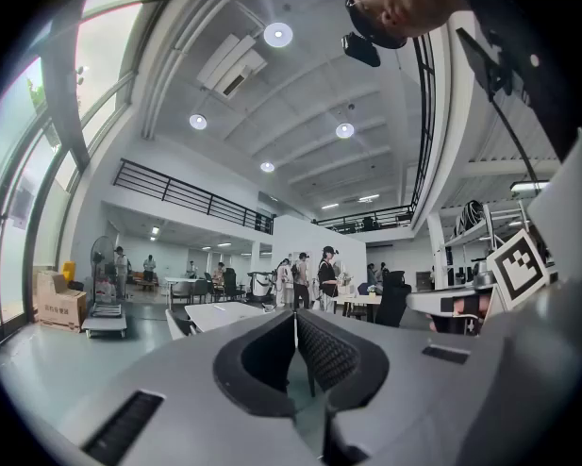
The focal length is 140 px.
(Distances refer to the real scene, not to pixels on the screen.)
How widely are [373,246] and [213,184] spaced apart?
6592 millimetres

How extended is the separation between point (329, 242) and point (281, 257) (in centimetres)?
203.2

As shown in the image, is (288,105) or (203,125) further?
(288,105)

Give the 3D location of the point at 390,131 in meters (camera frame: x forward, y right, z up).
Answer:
(3.816, 3.510, 3.644)

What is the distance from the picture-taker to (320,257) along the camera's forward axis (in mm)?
4595

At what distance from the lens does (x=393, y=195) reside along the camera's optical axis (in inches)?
280.78

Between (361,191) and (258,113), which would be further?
(361,191)

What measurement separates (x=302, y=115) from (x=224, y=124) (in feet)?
8.856

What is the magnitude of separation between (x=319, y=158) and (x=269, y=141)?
2.209 m

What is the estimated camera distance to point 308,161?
586.0 centimetres

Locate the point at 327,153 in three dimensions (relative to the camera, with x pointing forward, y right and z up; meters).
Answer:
(5.349, 1.517, 3.317)

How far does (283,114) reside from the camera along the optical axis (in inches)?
152.92

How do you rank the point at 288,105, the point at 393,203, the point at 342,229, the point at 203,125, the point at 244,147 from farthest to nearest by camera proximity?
the point at 393,203 → the point at 342,229 → the point at 244,147 → the point at 288,105 → the point at 203,125

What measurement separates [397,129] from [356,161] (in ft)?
7.465

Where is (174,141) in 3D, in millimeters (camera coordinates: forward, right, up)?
(3324, -3700, 2970)

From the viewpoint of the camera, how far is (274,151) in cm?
539.9

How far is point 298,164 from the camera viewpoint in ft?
19.868

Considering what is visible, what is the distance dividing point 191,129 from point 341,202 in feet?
26.510

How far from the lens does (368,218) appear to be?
5.721 m

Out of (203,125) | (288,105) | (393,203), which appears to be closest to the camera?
(203,125)

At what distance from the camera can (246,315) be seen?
44.16 inches

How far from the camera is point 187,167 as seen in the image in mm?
3757

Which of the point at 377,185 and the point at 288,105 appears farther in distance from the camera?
the point at 377,185
